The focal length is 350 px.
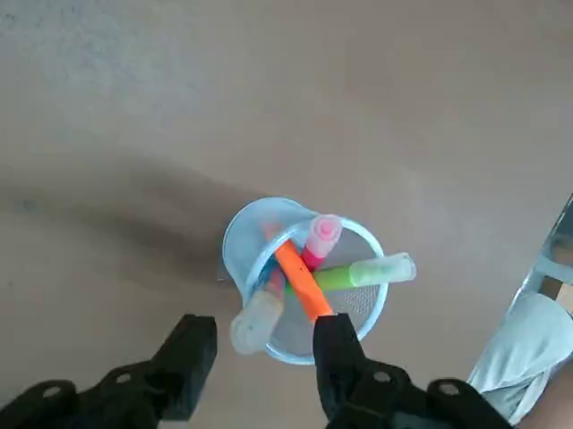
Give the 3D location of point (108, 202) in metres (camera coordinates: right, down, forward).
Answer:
(-0.122, -0.011, 0.234)

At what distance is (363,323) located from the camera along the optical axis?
214 mm

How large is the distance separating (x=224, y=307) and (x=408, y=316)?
19.1 cm

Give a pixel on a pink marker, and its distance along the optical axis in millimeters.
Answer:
(323,237), 167 millimeters

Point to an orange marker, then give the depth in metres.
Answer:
(305, 283), 0.215 metres

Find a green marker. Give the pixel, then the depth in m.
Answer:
(363, 273), 0.192 m

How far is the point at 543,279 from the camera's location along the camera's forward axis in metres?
1.582

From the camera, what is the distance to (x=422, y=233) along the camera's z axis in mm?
332

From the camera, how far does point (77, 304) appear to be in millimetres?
241

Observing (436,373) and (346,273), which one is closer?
(346,273)

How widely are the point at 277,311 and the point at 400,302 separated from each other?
0.221 m

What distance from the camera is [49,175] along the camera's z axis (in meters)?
0.218

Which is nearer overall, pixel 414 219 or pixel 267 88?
pixel 267 88

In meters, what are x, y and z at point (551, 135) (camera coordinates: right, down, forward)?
(0.276, -0.088, 0.362)

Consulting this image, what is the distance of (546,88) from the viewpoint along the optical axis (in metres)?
0.346

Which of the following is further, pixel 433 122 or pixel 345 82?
pixel 433 122

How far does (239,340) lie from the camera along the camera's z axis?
0.419 feet

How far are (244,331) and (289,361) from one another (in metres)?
0.079

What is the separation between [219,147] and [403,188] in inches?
6.59

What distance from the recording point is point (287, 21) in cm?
24.7
